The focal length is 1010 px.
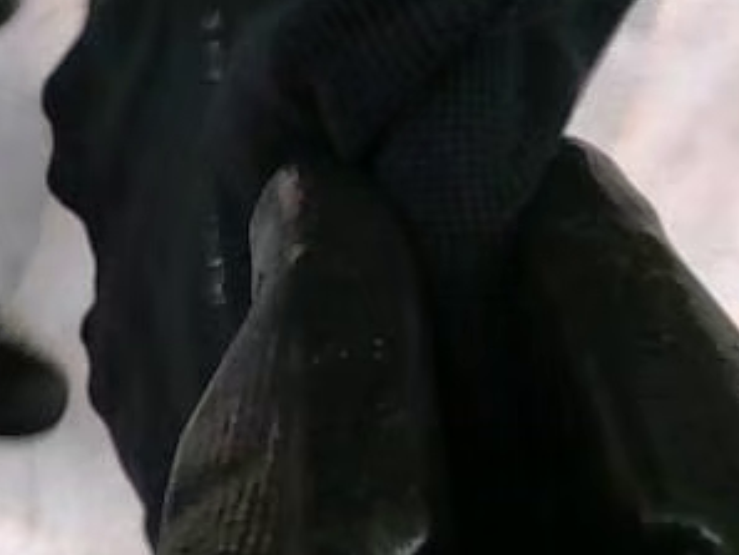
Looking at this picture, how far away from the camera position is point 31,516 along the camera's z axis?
70.1 centimetres

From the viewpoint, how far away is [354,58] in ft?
0.252

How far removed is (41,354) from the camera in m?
0.709

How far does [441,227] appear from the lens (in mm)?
75

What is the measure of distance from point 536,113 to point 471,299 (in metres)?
0.015

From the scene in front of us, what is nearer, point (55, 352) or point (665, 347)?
point (665, 347)

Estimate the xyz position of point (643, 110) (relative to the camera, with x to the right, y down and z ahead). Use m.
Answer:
(0.219, -0.136, 0.820)

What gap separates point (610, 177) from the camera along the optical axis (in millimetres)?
76

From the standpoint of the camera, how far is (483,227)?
0.074 metres

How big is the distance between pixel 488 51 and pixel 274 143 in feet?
0.068

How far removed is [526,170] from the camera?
0.247 feet

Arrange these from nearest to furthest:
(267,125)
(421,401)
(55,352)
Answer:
(421,401), (267,125), (55,352)

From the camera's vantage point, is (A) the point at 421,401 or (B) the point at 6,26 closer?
(A) the point at 421,401

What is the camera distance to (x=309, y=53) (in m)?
0.079

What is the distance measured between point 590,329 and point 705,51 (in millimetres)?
835

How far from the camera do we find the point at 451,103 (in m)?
0.075

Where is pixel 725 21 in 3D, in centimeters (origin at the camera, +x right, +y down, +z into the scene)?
(29.3, -21.3, 84.0)

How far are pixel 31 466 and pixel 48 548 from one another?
5.9 centimetres

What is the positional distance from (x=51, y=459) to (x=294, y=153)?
67.8cm

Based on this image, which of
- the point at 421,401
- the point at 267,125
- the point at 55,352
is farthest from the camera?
the point at 55,352

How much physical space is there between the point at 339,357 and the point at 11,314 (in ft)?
2.291

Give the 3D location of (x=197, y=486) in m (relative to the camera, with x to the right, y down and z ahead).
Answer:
(-0.010, 0.013, 0.061)

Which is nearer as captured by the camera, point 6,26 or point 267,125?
point 267,125
